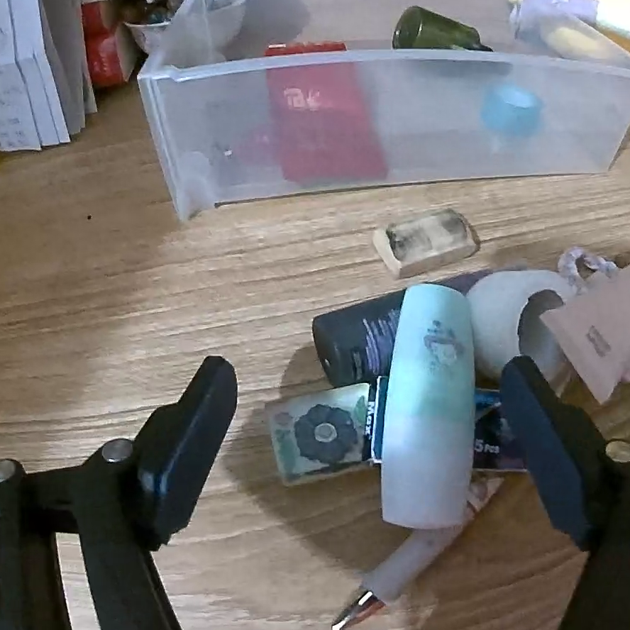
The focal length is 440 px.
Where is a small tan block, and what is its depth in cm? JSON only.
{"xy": [426, 242], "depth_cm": 18.2}
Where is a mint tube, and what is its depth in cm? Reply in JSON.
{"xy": [429, 409], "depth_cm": 10.5}
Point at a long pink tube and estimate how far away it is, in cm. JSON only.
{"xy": [624, 317], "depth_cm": 12.7}
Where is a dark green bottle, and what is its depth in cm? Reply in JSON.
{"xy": [436, 33], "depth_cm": 27.3}
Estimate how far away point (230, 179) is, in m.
0.19
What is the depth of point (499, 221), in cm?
20.9
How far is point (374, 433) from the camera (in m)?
0.11
